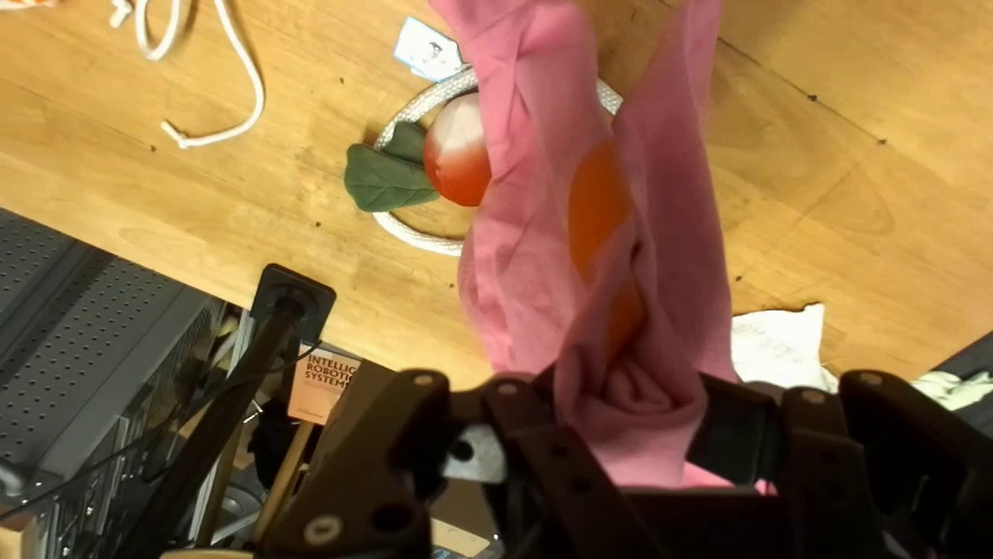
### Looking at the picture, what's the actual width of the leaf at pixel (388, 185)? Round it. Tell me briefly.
Side to side, the width of the leaf at pixel (388, 185) is about 7 centimeters.

